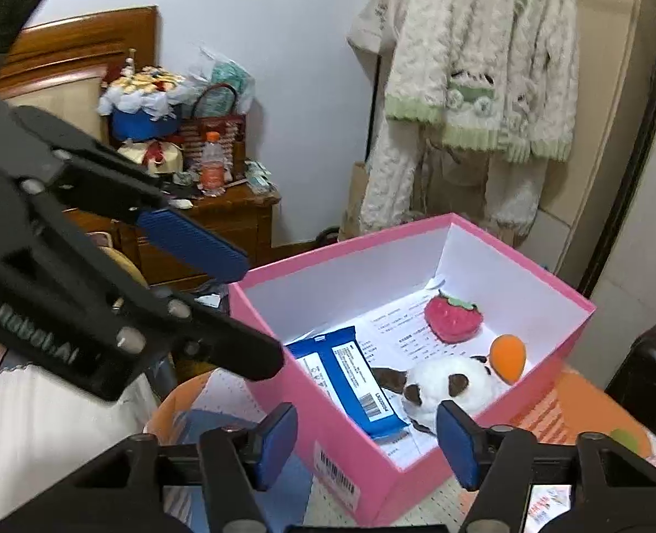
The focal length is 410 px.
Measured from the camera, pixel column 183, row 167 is 1123 millimeters away.
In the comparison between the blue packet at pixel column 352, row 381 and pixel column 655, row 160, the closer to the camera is the blue packet at pixel column 352, row 381.
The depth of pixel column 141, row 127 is 981 millimeters.
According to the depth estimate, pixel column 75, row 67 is 940 millimeters from the camera.
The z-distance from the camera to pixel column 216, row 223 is 1071 millimeters.
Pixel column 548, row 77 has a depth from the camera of 892 millimeters.
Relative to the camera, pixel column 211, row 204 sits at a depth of 1037 millimeters.
